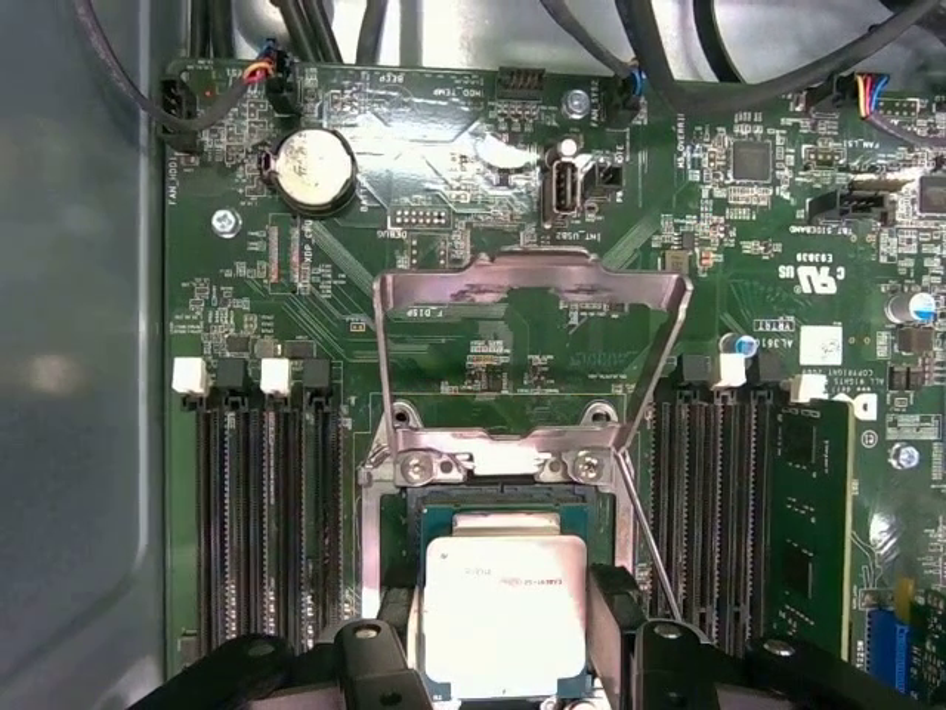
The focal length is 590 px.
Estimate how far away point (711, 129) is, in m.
0.167
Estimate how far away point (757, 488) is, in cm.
16.5
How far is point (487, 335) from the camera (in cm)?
16.3
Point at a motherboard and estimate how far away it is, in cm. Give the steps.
Location: (507, 181)
Endpoints: (555, 74), (555, 602)
Span in the image = 602 − 74 = 528 px
Real span ≈ 14.3 cm
Distance from the camera = focal length × real span / span in the image = 590 × 14.3 / 528 = 16.0 cm
